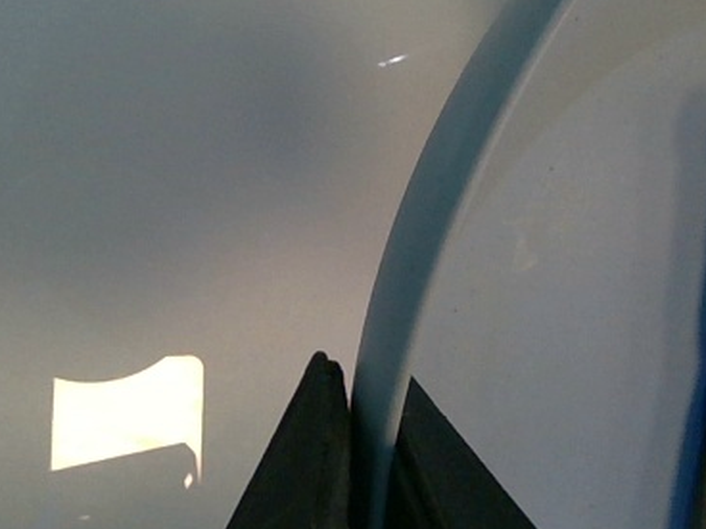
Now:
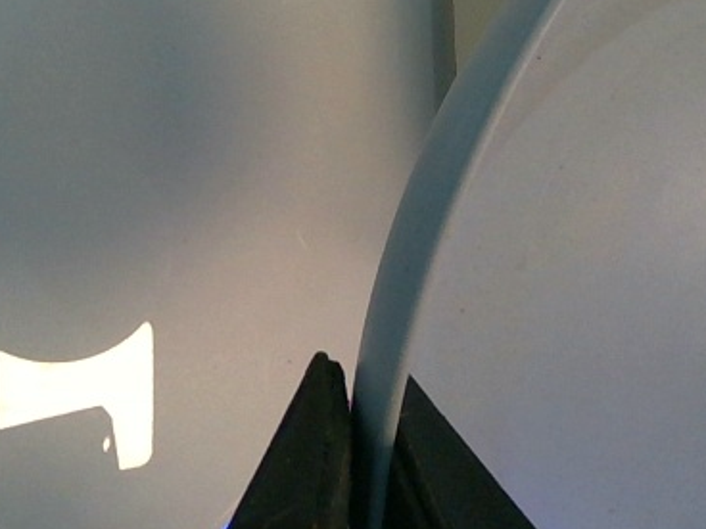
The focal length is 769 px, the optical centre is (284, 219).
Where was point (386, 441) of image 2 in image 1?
on the gripper
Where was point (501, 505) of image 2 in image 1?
on the gripper
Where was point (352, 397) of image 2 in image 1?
on the gripper
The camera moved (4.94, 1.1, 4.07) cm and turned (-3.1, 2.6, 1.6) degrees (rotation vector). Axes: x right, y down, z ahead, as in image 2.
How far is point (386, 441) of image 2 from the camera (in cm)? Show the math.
Match in image 1: it moves with the camera, so can't triangulate
Estimated depth ~ 8.3 cm
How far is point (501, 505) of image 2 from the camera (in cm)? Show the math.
Match in image 1: it moves with the camera, so can't triangulate
Estimated depth ~ 7.4 cm
